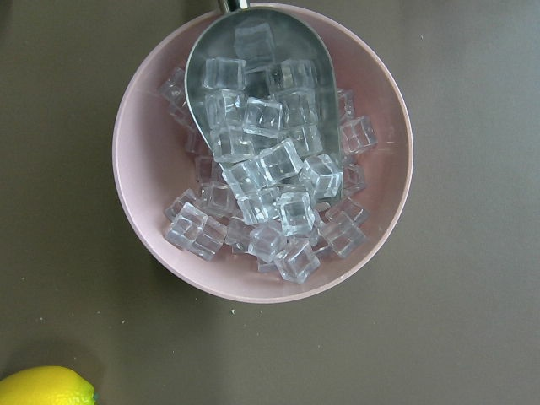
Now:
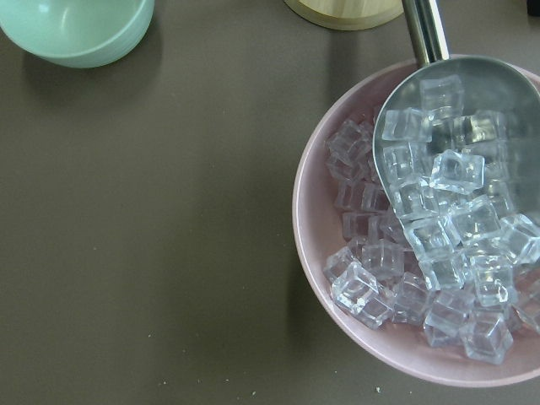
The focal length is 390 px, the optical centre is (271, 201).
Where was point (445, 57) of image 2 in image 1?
[243, 6]
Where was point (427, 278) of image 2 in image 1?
[244, 213]
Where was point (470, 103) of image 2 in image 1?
[280, 51]
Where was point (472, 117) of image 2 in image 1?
[281, 65]
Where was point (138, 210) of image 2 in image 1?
[1, 161]
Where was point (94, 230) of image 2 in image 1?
out of view
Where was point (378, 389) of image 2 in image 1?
[233, 311]
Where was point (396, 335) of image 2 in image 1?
[232, 264]
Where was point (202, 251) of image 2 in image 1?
[67, 197]
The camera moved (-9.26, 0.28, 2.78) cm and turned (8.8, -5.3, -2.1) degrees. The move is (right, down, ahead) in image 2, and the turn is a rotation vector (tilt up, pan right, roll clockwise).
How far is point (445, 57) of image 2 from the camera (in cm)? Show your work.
Same point in image 1: (243, 6)
Lens distortion: small
With the camera's turn undone = (243, 6) rotated by (-8.8, 5.3, 2.1) degrees = (285, 76)
Disparity in x = 285 − 445 = -160 px
Pixels from centre = 285 − 271 = 14 px
Depth = (focal length × move right − pixels from centre × move ahead) ÷ disparity = (390 × (-9.26) − 14 × 2.78) ÷ (-160) = (-3611.4 − 38.92) ÷ (-160) = -3650.32 ÷ (-160) = 22.8 cm
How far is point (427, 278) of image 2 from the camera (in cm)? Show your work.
Same point in image 1: (244, 213)
Lens distortion: small
With the camera's turn undone = (244, 213) rotated by (-8.8, 5.3, 2.1) degrees = (278, 273)
Disparity in x = 278 − 427 = -149 px
Pixels from centre = 278 − 271 = 7 px
Depth = (focal length × move right − pixels from centre × move ahead) ÷ disparity = (390 × (-9.26) − 7 × 2.78) ÷ (-149) = (-3611.4 − 19.46) ÷ (-149) = -3630.86 ÷ (-149) = 24.4 cm
